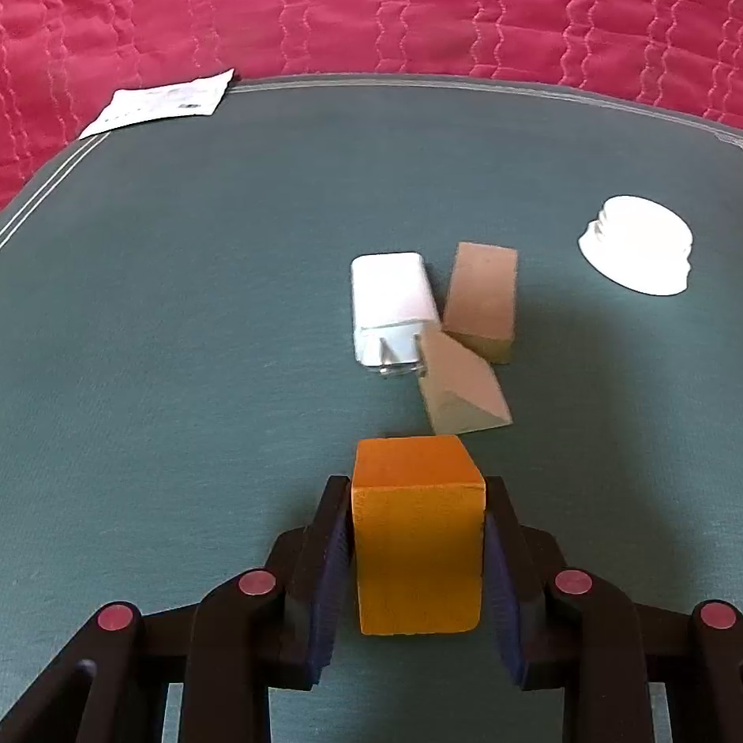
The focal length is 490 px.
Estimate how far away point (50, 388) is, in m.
0.16
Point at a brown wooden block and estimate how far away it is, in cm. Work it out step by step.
Pixel: (481, 302)
Opposite edges: (447, 298), (516, 307)
Span in the image = √((516 − 447)² + (307 − 298)²) = 70 px
True span ≈ 2.7 cm
Depth = focal length × true span ÷ span in the image = 490 × 2.7 ÷ 70 = 18.9 cm
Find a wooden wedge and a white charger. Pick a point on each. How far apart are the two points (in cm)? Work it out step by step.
Wooden wedge: pixel (461, 389), depth ≈ 15.3 cm
White charger: pixel (390, 310), depth ≈ 17.2 cm
Difference across the image ≈ 3.6 cm
Depth difference = 17.2 − 15.3 = 1.9 cm
Straight-line distance = √(difference across the image² + depth difference²) = √(3.6² + 1.9²) = 4.1 cm
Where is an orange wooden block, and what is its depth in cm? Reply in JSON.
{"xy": [419, 543], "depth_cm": 10.3}
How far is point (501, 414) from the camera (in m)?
0.16
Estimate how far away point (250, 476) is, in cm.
14.8
